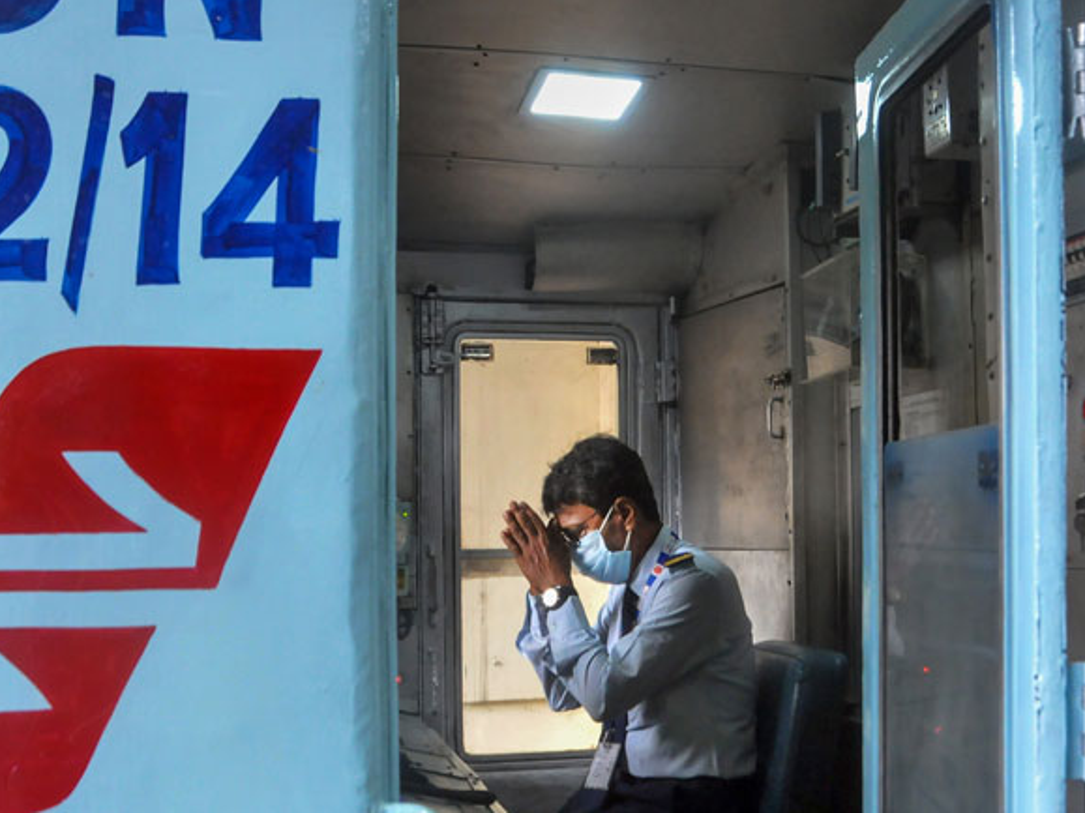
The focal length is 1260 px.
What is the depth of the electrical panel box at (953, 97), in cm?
216.2
